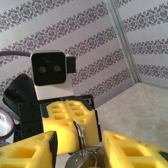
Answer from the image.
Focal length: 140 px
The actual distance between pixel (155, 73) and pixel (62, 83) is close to 69.5 cm.
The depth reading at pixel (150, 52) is 70.3 cm.
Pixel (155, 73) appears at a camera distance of 74.6 cm.
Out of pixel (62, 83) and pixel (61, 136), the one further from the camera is pixel (62, 83).
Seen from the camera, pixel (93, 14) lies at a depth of 74.6 cm.
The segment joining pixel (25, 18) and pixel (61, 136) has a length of 69.3 cm.
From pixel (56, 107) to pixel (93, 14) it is 72.4 cm.
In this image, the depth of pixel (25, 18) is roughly 64.4 cm.
